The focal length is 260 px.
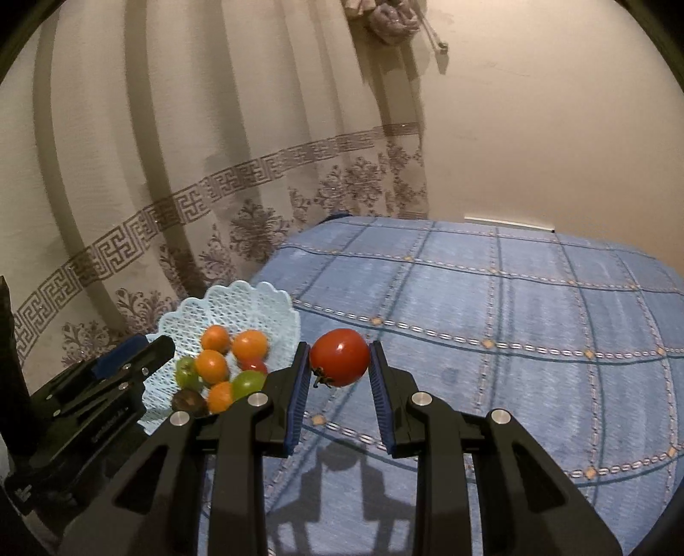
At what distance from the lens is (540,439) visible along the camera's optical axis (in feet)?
0.460

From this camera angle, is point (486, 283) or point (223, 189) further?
point (223, 189)

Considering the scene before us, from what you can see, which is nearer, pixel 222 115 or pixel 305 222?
pixel 222 115

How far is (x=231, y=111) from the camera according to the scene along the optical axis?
1.191ft

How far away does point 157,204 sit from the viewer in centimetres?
33.1

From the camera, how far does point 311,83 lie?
489mm

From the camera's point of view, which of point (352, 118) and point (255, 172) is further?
point (352, 118)

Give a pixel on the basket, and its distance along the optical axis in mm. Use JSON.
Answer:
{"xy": [240, 295], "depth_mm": 322}

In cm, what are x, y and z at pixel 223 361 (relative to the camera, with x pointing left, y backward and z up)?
(12.4, -25.4, -8.4)

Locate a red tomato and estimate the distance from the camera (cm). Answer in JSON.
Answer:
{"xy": [339, 357], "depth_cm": 10.8}

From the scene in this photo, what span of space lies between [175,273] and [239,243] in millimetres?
150

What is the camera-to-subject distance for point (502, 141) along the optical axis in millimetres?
758

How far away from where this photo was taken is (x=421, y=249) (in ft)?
1.307

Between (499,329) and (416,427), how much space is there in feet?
0.765

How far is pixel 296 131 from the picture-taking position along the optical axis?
0.524 meters

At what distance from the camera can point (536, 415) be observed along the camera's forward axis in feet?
0.521

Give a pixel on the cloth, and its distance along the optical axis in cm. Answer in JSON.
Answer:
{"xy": [513, 321], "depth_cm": 24.6}

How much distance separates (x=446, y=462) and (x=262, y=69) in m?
0.576

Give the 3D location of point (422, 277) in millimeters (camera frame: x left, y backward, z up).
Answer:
(-110, -341, 7)

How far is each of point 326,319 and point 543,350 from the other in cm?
25.2

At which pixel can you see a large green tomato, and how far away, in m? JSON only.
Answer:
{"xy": [248, 383], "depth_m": 0.201}
